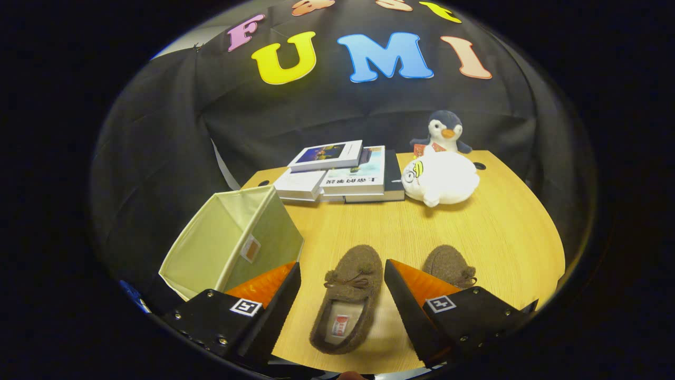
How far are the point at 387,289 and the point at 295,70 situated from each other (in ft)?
3.009

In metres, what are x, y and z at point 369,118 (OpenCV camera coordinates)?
(0.117, -0.388, 0.673)

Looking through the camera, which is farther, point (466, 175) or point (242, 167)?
point (242, 167)

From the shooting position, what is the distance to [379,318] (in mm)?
210

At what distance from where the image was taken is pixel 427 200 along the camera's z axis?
35.1 centimetres

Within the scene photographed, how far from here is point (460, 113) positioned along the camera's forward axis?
52.1 centimetres

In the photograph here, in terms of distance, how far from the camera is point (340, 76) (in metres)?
0.554

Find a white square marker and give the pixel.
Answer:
(246,307)

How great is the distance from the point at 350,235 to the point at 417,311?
319 millimetres

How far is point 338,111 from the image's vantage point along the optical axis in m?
0.671

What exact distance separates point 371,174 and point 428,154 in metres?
0.163

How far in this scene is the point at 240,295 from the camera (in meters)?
0.074

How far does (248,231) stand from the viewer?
0.716 feet

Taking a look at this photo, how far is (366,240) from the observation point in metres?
0.359

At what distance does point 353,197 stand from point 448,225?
25.3cm

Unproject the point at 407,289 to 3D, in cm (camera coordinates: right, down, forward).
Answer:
(4.1, 6.7, 8.9)

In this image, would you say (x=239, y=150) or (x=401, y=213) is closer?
(x=401, y=213)

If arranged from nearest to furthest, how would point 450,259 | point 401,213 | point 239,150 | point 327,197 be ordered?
point 450,259, point 401,213, point 327,197, point 239,150
